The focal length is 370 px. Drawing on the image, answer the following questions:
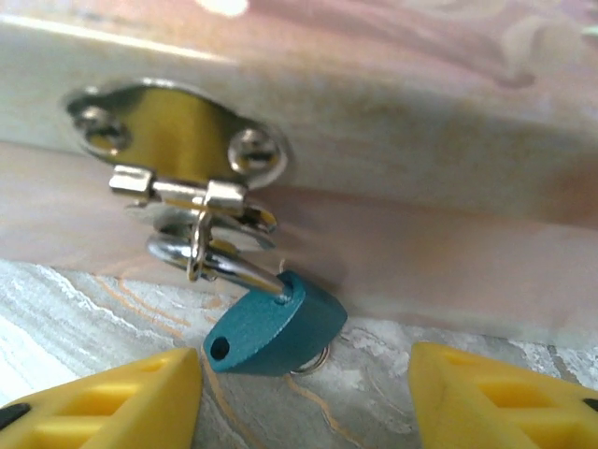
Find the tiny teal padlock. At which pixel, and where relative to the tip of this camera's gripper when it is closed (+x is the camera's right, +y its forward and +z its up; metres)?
(272,327), offset (-0.006, -0.025, 0.016)

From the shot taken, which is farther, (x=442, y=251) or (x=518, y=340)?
(x=518, y=340)

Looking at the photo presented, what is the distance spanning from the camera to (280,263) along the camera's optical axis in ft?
0.24

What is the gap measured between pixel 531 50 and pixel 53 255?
10.9 cm

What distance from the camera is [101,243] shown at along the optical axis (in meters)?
0.08

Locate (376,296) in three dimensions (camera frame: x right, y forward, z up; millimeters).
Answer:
(18, 89, -17)

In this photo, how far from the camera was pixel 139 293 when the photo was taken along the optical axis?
0.10 m

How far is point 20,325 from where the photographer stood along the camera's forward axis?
3.80 inches

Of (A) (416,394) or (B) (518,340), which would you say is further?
(B) (518,340)

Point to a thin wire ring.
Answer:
(317, 361)

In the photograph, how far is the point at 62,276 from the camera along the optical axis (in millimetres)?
103

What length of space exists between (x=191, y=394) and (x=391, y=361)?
5.5 centimetres

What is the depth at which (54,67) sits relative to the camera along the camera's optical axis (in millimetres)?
36

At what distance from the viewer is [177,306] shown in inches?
4.09

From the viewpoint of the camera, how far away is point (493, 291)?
78 mm

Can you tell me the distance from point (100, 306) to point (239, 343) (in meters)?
0.05

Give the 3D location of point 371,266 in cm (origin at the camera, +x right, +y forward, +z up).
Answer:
(1.4, 7.3, -0.8)

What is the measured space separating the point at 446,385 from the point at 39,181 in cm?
8.4

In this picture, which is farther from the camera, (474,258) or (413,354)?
(413,354)
